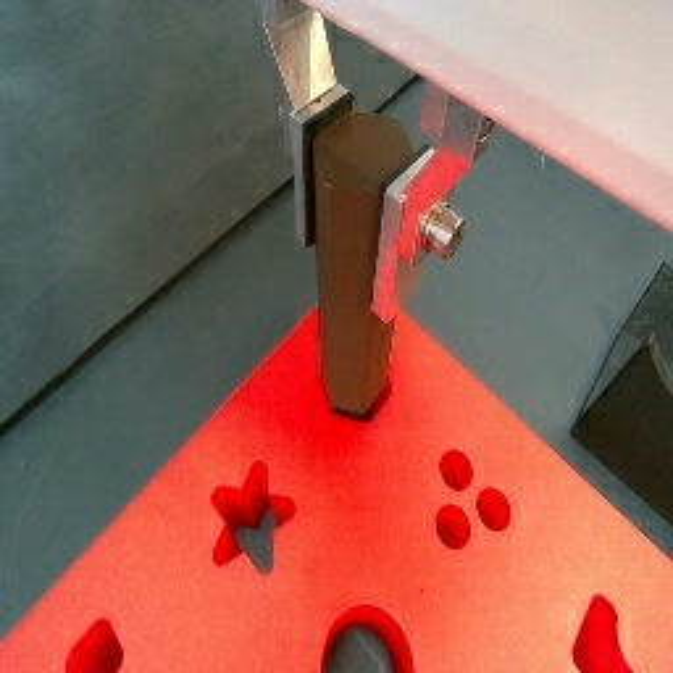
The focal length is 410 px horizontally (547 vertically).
Is the spot at (264, 527) further away from the camera than the spot at (605, 634)?
=> Yep
I want to know how far the spot at (195, 258) is from the camera.
=> Around 31.0 cm.
I want to know how far the spot at (195, 106) is from the camera.
=> Somewhere near 29.4 cm.
I need to know: is the spot at (529, 261) over 14 cm from the camera?
=> Yep
Give the depth of the spot at (655, 479) relative to the camera.
=> The camera is 22.0 cm from the spot at (655, 479).
